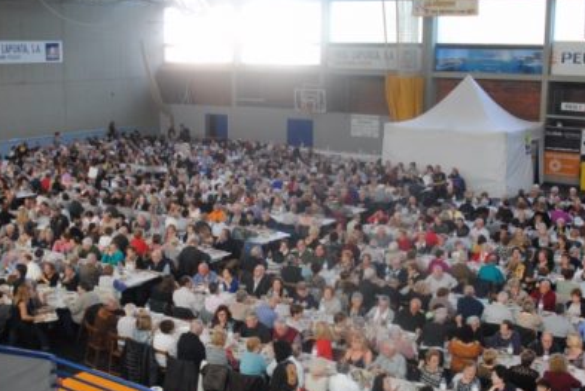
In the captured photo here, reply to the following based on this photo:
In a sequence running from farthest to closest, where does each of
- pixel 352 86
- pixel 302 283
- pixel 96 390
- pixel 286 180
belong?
pixel 352 86 > pixel 286 180 > pixel 302 283 > pixel 96 390

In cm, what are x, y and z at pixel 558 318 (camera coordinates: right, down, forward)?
(353, 164, 1043)

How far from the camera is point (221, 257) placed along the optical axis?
1422 cm

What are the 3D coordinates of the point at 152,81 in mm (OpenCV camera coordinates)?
(-6091, -4972, 34837)

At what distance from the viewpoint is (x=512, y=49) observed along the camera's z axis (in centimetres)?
2629

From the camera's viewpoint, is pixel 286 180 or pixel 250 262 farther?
pixel 286 180

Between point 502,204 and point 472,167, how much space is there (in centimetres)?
390

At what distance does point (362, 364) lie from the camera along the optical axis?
9004 millimetres

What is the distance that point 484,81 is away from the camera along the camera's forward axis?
27276mm

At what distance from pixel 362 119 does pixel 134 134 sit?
899cm

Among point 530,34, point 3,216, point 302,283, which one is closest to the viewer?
point 302,283

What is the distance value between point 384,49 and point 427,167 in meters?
7.03

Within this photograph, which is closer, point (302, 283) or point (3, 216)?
point (302, 283)

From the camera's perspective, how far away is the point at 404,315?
1076 centimetres

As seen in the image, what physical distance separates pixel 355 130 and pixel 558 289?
18.4m

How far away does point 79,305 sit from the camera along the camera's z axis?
37.7ft

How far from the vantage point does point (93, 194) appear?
725 inches

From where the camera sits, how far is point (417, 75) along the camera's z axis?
90.5 ft

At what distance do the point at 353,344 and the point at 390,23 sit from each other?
21628 millimetres

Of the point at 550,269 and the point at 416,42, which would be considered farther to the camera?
the point at 416,42

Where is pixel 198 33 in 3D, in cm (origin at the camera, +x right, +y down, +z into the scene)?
(-401, -692, 3435)

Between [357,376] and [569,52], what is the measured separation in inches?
760

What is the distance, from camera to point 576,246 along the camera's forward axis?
13.8 meters
